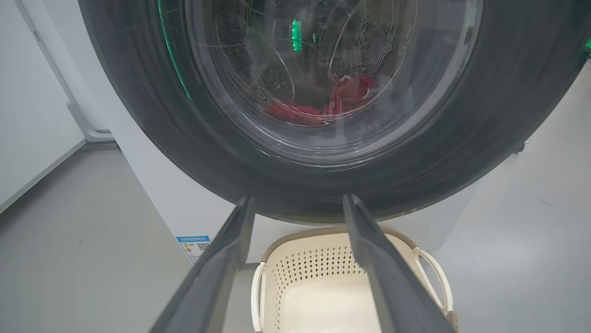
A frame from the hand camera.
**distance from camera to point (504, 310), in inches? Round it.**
~20 in

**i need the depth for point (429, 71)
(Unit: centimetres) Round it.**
~29 cm

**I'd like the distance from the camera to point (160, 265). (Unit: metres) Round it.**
~0.46 m

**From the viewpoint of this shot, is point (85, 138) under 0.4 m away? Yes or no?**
no

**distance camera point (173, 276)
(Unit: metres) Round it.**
~0.45 m

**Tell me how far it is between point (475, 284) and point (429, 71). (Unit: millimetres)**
~558 mm

